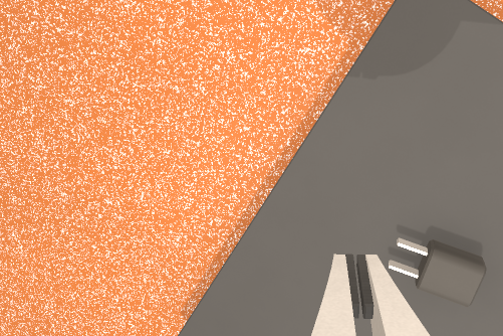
Estimate the straight-line distance from the gripper tips to the plug. (in mm)
94 mm
How much approach distance remains between the fingertips and the box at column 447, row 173? (in mm)
86 mm
How far is the fingertip position from the point at column 89, row 10? (in mm)
223 mm
is it lined up with the box within 20 mm or not
No
How much more forward travel do the fingers need to be level with the point at column 283, row 2? (in mm)
135 mm
